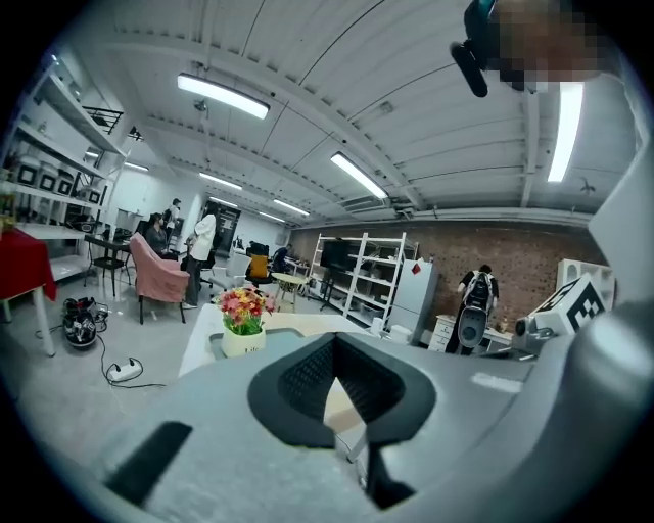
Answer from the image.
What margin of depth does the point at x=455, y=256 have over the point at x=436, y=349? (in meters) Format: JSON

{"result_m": 0.56}

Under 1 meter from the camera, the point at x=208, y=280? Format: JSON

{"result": false}

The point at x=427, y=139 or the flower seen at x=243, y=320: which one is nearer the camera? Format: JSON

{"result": "flower seen at x=243, y=320"}

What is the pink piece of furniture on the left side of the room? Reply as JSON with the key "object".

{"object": "armchair"}

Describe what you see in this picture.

A fisheye view from your wrist or gripper shows a bright workshop-like room with a pot of colourful flowers on a white table, a pink chair, shelving, a brick wall and several people in the background.

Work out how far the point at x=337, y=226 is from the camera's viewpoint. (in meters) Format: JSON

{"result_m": 5.53}

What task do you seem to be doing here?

You seem to be working at a table with a pot of flowers on it, but the exact task isn't clear.

